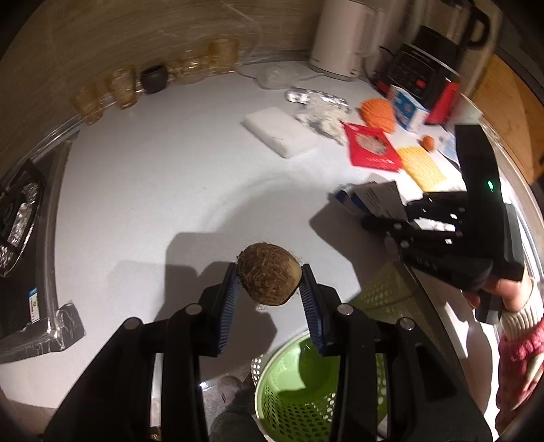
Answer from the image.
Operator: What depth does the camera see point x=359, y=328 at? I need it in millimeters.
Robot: 62
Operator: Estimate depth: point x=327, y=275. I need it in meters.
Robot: 0.192
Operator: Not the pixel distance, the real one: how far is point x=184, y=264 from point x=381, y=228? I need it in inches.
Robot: 7.7
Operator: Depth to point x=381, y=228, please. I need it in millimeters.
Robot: 189
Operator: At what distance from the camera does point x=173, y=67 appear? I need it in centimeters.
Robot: 35.0
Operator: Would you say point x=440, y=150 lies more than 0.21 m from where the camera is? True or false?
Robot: True
